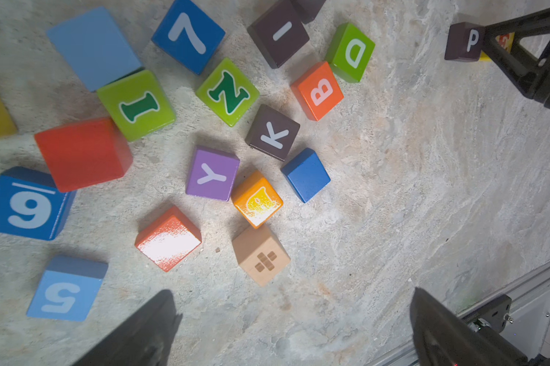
Input: Give the distance from the end effector fingertips to the yellow block at x=505, y=40.
Output: 297 millimetres.
